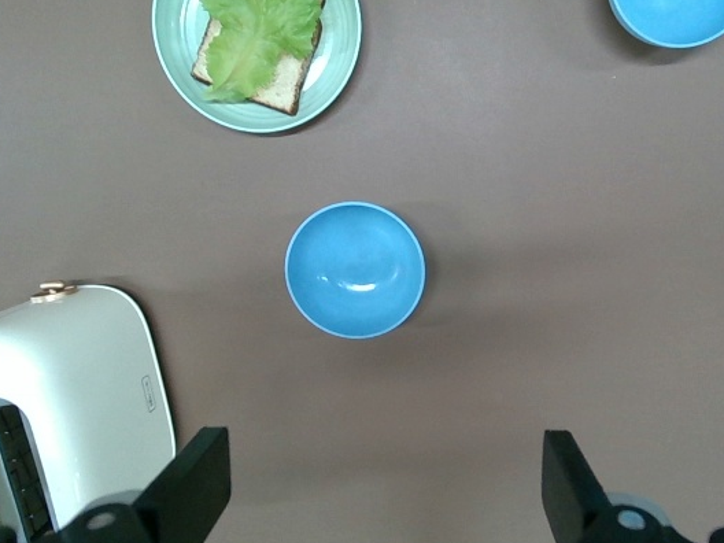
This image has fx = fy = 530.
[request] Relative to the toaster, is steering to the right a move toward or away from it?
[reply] Away from.
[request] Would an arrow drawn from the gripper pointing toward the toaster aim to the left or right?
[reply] Left.
